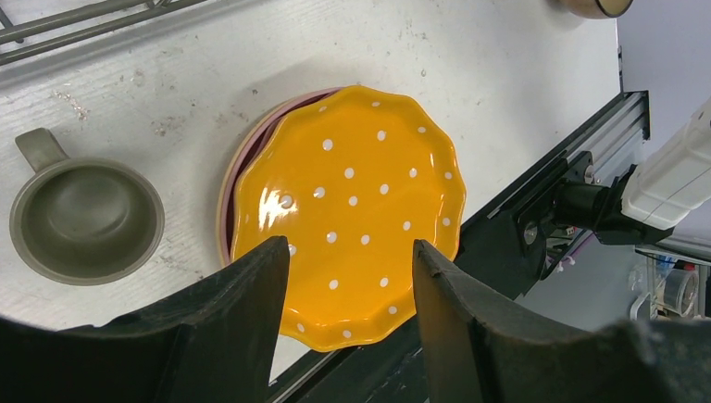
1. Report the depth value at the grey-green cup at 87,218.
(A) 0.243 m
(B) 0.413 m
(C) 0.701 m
(A)
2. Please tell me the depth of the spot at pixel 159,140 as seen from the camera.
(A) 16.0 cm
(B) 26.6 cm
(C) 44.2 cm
(B)
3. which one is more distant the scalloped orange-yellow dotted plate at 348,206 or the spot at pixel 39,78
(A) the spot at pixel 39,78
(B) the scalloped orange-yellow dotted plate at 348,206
(B)
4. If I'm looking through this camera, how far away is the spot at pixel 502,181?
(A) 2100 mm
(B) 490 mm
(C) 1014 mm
(B)
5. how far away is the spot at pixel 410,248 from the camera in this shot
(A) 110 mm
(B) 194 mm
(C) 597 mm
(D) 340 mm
(D)
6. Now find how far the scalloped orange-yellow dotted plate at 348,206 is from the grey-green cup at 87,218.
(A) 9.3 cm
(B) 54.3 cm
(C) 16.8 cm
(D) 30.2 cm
(C)
